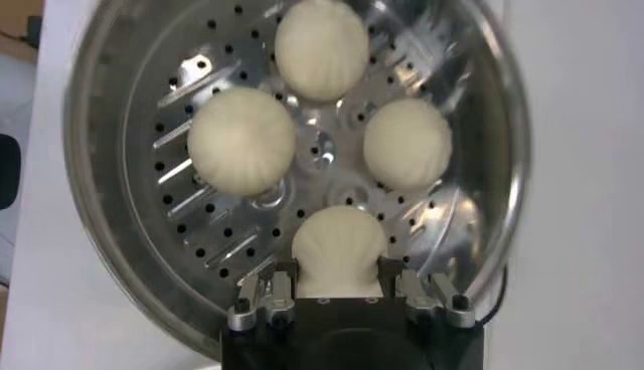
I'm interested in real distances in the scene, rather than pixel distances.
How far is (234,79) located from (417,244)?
0.20 m

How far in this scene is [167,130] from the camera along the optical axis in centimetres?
24.2

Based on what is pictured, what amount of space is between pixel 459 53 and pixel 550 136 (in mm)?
356

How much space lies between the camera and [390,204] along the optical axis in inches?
11.24

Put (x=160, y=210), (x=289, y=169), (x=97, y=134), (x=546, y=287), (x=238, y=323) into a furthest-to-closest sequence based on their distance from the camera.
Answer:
(x=546, y=287) > (x=289, y=169) > (x=160, y=210) > (x=97, y=134) > (x=238, y=323)

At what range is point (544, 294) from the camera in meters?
0.51

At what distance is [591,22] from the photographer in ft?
1.79

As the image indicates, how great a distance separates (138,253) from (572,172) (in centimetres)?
61.1

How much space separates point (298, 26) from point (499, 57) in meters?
0.15

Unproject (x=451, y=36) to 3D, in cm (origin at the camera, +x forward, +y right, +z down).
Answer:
(26.1, 10.1, -12.3)

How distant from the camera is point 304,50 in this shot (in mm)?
236

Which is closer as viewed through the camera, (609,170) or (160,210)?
(160,210)

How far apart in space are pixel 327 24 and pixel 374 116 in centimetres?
7.7

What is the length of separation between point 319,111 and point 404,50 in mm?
91

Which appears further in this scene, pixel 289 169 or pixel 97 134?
pixel 289 169

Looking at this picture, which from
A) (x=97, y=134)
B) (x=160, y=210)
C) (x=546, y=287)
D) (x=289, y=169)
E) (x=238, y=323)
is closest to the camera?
(x=238, y=323)

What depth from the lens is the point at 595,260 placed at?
532mm

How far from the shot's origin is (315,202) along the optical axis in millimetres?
270

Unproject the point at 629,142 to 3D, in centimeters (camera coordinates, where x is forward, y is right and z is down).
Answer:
(56.1, 52.1, -8.4)

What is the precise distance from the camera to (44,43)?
0.35 m

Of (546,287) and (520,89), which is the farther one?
(546,287)

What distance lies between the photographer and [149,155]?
0.24m

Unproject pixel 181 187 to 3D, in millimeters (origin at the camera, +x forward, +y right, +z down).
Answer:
(243, -105, -3)
